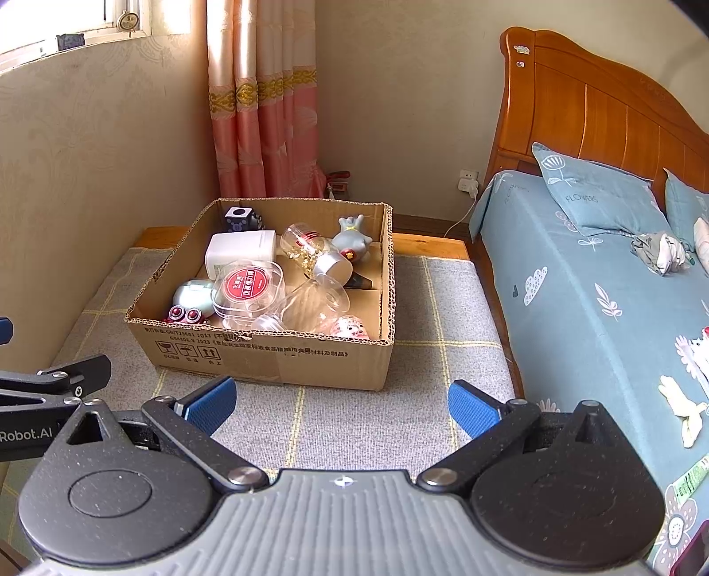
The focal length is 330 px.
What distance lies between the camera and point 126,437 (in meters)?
0.063

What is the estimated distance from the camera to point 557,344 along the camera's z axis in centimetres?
65.3

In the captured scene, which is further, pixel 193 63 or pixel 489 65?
pixel 489 65

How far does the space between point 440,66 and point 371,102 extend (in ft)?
1.048

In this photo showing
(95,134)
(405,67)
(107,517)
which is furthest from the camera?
(405,67)

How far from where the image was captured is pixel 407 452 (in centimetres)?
26.8

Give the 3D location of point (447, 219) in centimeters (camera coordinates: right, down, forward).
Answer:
(49.6, -40.5, 147.9)

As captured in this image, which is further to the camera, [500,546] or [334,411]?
[334,411]

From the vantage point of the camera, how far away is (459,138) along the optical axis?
1.200 m

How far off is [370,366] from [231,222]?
0.279 metres

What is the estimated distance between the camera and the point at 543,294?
0.742 metres

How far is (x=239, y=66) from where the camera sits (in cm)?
52.5

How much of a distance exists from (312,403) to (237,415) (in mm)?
72

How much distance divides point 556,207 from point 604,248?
0.225 meters

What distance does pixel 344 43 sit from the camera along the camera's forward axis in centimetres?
96.7

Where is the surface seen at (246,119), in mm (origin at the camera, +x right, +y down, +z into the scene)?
(-208, -399, 614)

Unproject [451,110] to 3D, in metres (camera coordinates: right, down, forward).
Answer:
(0.438, -0.785, 1.116)

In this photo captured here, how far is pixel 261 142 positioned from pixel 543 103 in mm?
1025

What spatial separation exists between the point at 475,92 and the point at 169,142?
3.739 ft

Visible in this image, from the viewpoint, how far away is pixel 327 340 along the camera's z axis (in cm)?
25.6

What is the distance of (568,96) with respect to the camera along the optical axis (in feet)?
2.809

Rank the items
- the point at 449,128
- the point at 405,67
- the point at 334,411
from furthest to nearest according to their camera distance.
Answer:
the point at 449,128 → the point at 405,67 → the point at 334,411

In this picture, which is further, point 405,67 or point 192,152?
point 405,67
